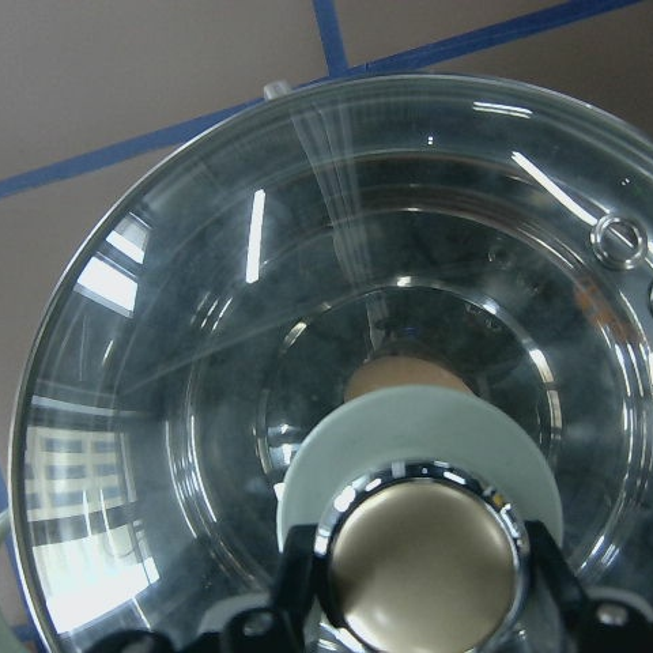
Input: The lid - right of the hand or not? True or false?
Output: true
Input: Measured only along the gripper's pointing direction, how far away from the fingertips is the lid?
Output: 3.3 inches
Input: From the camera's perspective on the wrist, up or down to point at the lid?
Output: up
